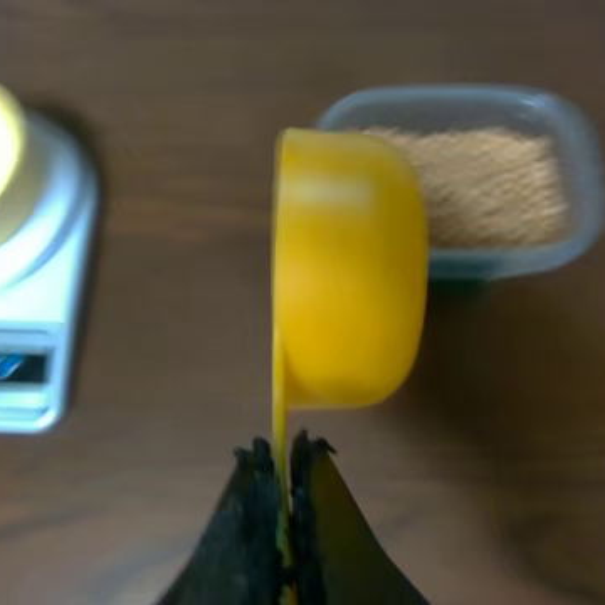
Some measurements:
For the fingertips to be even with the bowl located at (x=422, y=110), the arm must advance 281mm.
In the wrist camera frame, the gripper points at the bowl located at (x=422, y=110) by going up.
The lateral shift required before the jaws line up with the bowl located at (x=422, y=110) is 92mm to the right.
